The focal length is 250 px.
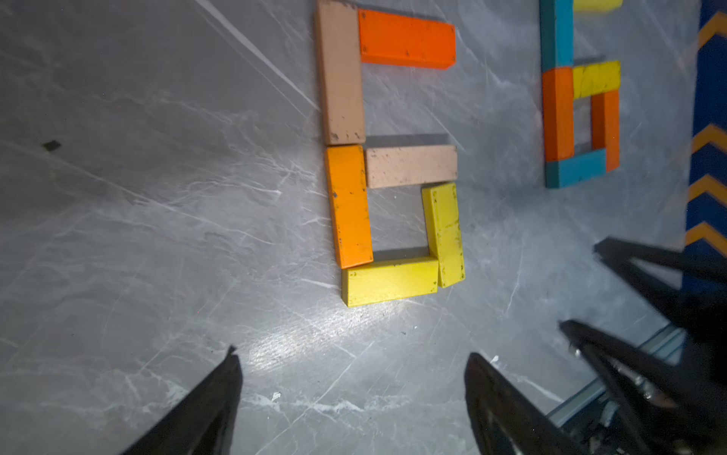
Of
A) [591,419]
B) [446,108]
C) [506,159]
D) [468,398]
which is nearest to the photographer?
[468,398]

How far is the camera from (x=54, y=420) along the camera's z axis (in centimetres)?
15.5

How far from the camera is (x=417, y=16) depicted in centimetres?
21.5

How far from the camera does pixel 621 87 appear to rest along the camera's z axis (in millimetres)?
334

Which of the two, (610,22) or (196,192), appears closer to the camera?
(196,192)

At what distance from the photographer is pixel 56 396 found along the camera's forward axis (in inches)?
6.07

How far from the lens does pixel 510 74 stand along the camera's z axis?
26.0cm

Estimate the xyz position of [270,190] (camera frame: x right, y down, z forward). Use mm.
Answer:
(-62, -23, 187)

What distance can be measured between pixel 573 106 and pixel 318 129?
315 millimetres

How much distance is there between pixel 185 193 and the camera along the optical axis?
0.550ft

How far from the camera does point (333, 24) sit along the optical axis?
0.580 ft

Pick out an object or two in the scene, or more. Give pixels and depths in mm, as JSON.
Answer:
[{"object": "orange top bar", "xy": [407, 39], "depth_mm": 199}, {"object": "yellow bottom bar", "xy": [389, 281], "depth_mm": 216}]

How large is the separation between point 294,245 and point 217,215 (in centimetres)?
5.6

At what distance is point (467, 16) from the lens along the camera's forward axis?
0.767ft

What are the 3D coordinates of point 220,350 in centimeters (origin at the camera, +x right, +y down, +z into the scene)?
(-9.9, 8.7, 18.6)

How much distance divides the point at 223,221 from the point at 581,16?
1.409 ft

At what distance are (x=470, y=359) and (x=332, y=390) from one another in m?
0.168

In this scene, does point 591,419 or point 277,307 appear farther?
point 591,419
